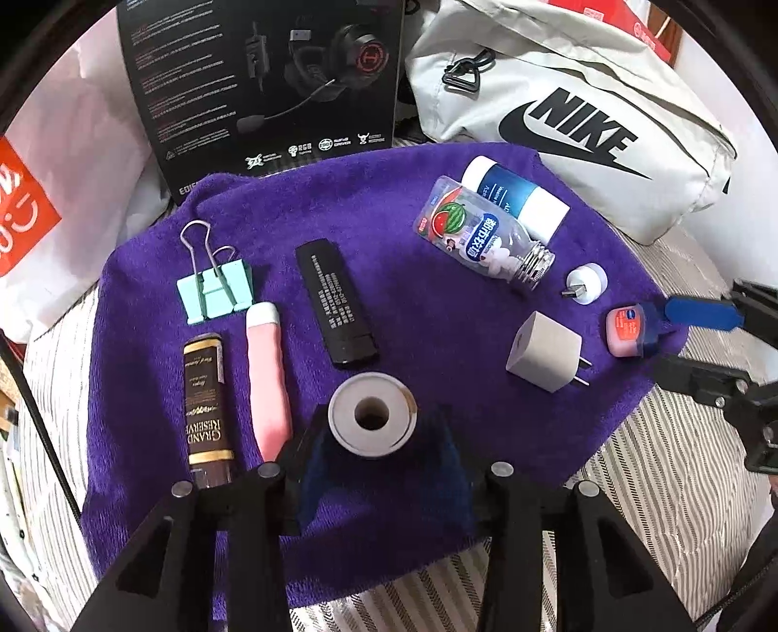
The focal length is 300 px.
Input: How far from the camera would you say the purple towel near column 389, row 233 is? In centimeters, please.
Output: 17.9
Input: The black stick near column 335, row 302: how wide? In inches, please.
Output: 0.9
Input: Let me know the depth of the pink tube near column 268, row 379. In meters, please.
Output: 0.121
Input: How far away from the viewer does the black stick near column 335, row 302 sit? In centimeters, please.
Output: 14.1
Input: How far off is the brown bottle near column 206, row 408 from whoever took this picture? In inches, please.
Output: 4.5
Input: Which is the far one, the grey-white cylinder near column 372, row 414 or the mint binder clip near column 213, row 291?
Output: mint binder clip
